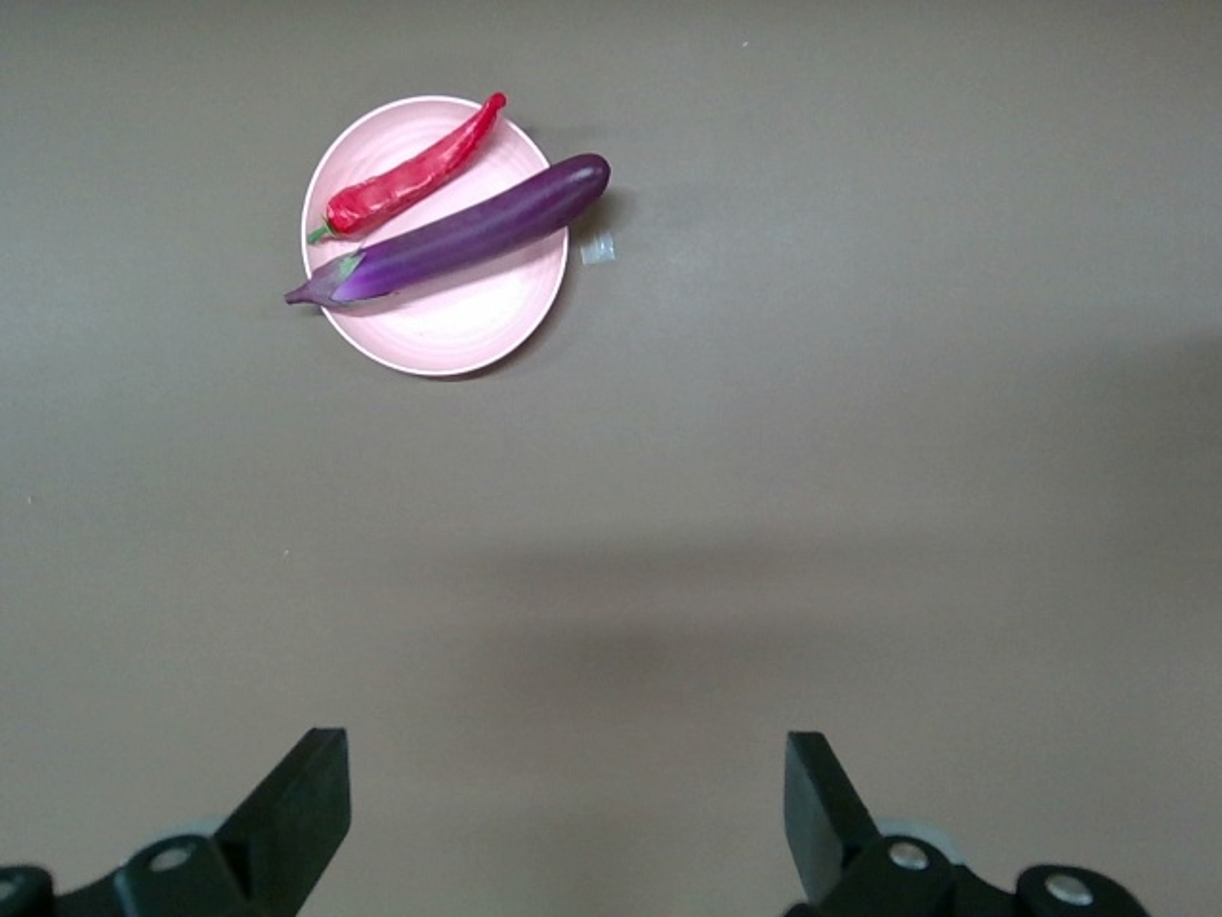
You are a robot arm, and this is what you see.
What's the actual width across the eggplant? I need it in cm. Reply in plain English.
The eggplant is roughly 3.5 centimeters across.
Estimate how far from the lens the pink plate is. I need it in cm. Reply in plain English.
The distance from the camera to the pink plate is 55.9 centimeters.
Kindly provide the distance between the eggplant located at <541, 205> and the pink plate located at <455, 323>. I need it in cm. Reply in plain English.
The straight-line distance between the eggplant located at <541, 205> and the pink plate located at <455, 323> is 11.4 centimeters.
